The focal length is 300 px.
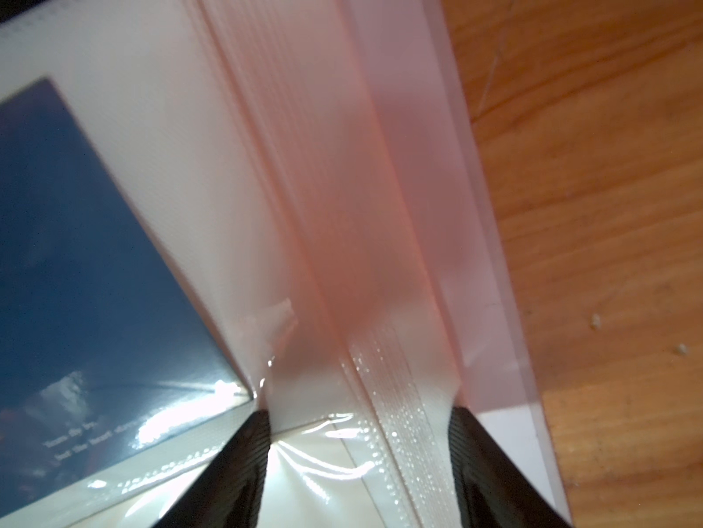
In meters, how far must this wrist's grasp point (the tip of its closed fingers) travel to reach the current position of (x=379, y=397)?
0.010

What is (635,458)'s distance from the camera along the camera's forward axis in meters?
0.101

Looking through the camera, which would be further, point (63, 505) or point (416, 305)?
point (63, 505)

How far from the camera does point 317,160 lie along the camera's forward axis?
8.4 centimetres

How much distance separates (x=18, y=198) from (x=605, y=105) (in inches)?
6.43

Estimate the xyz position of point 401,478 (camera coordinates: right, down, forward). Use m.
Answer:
(0.018, 0.072, 0.107)

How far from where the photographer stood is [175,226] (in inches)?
3.45

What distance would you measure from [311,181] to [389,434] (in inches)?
3.27

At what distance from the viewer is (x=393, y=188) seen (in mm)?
85

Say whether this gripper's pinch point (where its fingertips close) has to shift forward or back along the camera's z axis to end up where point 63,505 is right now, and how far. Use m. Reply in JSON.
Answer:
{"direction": "forward", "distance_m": 0.020}

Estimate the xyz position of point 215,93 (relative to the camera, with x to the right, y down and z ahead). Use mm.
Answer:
(-36, -42, 79)

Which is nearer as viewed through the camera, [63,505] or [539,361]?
[539,361]

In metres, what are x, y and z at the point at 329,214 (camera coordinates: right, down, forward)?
(-0.006, -0.014, 0.087)

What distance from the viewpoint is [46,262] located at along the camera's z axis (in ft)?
0.297

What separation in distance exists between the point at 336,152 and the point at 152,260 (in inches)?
2.45

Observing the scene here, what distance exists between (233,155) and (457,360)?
0.295 feet

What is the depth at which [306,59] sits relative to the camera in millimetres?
78

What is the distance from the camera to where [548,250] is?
86 mm

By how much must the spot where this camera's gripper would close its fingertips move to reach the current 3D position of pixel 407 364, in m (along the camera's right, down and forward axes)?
(0.014, -0.018, 0.001)

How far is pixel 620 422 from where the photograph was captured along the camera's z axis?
98 mm

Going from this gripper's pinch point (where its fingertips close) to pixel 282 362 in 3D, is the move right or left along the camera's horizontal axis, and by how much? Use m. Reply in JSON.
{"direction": "left", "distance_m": 0.027}

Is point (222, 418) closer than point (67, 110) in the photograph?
No

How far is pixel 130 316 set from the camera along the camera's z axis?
95 mm

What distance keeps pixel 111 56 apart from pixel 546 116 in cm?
11.5

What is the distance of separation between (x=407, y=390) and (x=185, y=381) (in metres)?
0.075
